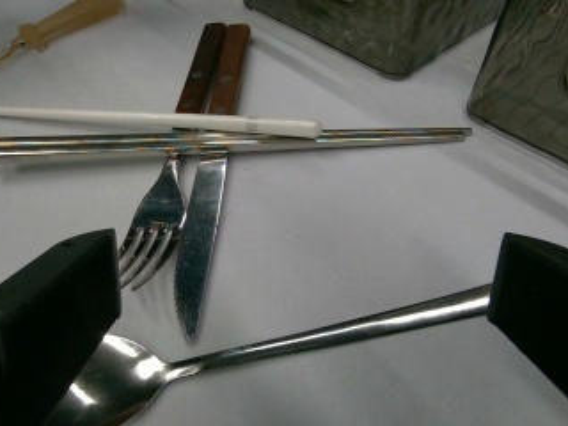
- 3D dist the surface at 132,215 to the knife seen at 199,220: 34 millimeters
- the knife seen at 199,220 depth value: 164 millimeters
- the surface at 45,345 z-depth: 59 millimeters
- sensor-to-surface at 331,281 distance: 148 millimeters
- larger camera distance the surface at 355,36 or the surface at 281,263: the surface at 355,36
